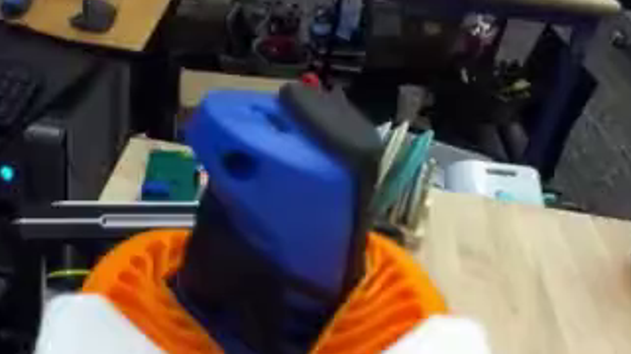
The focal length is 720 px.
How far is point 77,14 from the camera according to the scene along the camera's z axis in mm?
1452

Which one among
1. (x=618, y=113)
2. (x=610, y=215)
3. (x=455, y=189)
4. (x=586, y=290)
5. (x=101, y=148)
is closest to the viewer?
(x=586, y=290)

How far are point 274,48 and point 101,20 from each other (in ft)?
4.541

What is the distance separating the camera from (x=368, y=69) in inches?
108.14

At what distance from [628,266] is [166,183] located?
1.793 feet

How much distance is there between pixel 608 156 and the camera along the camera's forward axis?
300.3cm

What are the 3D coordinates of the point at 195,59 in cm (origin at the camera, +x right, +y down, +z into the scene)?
(-46.7, -45.3, 276.2)

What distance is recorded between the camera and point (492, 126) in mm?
2750

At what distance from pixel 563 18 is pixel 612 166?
972mm

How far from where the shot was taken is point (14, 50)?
3.316ft

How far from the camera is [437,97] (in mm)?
2718

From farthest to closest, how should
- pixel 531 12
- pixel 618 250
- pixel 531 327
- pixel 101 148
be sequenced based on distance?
pixel 531 12 → pixel 101 148 → pixel 618 250 → pixel 531 327

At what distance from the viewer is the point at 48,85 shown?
0.951 meters

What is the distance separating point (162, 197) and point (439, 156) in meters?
0.465

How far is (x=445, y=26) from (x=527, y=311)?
2075 millimetres

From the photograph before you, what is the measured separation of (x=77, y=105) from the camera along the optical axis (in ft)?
5.005

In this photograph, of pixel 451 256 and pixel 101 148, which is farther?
pixel 101 148

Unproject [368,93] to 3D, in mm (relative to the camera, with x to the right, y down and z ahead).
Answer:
(198, -320, 2791)

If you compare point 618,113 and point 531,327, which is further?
point 618,113

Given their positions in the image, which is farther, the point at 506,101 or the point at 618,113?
the point at 618,113

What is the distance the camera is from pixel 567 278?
828 mm

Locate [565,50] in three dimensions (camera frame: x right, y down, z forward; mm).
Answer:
(761, -390, 2301)

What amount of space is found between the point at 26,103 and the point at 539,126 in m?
1.905
